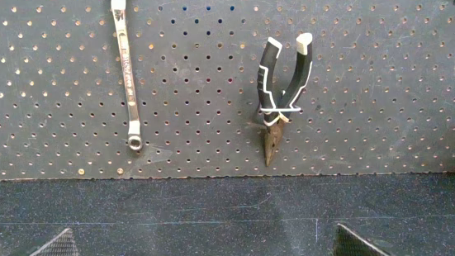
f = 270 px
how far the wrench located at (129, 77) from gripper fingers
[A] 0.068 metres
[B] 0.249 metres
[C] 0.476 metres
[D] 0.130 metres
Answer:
B
